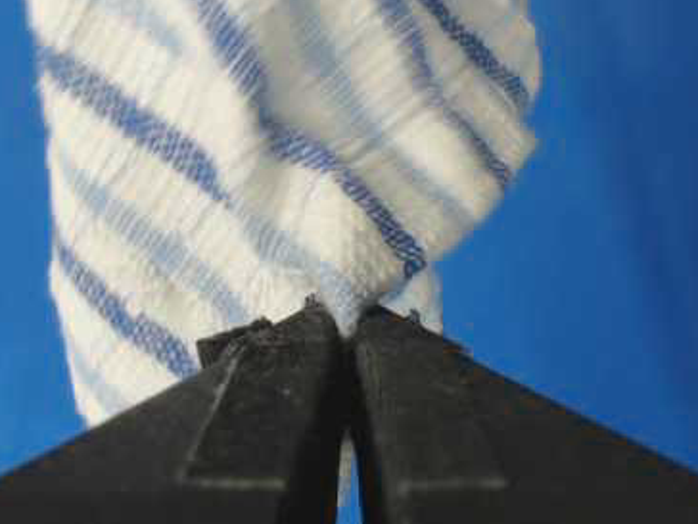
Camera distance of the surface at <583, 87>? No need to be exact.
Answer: Roughly 522 mm.
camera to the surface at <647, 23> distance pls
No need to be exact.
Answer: Approximately 535 mm.
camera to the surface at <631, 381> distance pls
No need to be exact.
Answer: That's 474 mm.
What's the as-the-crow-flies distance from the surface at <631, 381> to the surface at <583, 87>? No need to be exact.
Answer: That's roughly 128 mm.
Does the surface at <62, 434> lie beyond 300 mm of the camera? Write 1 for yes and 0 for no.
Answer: 1
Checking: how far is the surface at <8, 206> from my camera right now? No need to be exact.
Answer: It's about 482 mm away.
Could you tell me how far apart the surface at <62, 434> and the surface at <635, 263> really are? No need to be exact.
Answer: Somewhere around 229 mm.
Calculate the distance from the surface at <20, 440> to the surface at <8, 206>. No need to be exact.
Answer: About 93 mm, straight-line.
